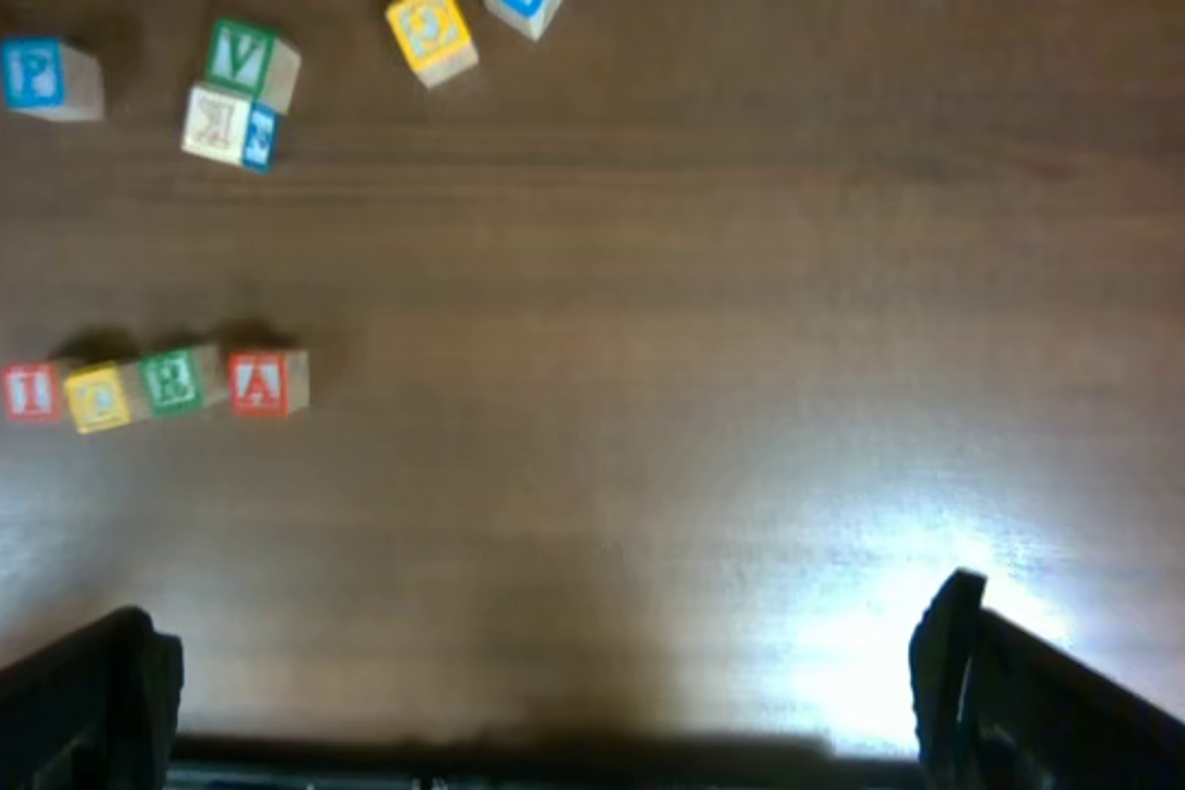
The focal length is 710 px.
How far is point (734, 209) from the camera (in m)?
0.35
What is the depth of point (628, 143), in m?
0.35
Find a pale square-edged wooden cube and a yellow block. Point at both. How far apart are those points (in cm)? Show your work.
Pale square-edged wooden cube: pixel (49, 75), depth ≈ 34.5 cm
Yellow block: pixel (93, 385), depth ≈ 37.1 cm
Offset across the image ≈ 15.1 cm
Depth offset = 37.1 − 34.5 = 2.6 cm
Straight-line distance = √(offset across the image² + depth offset²) = √(15.1² + 2.6²) = 15.3 cm
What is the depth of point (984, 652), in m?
0.08
